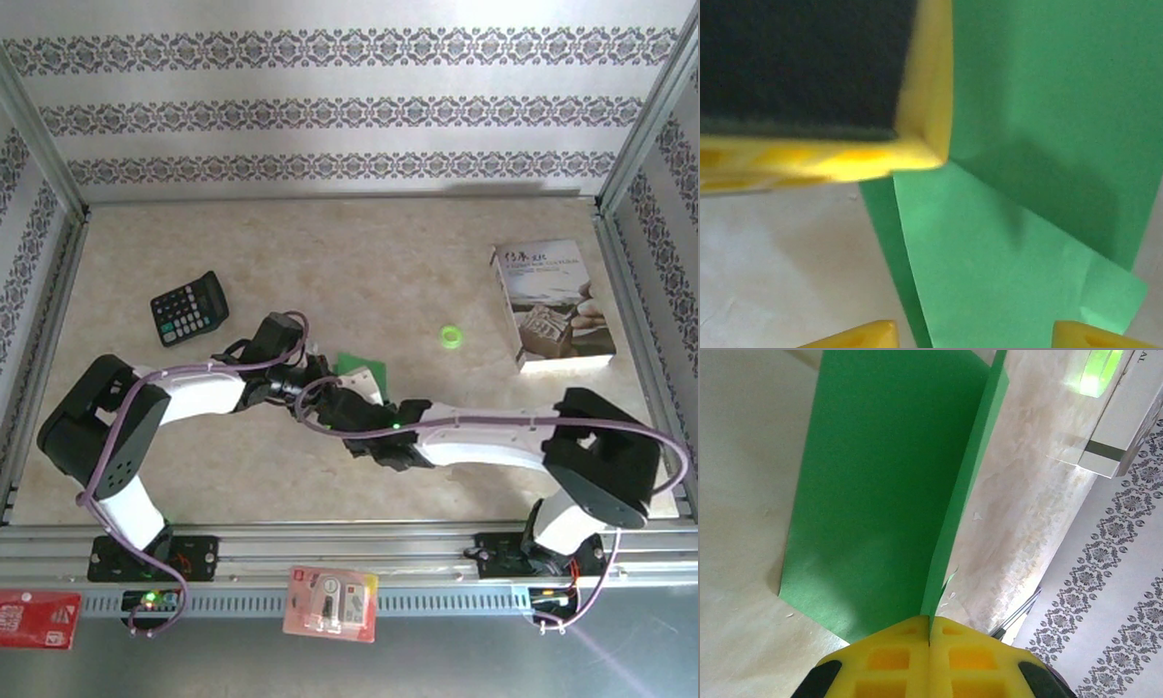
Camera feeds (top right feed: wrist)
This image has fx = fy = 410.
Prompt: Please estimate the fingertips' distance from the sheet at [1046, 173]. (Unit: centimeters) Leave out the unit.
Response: 6.4

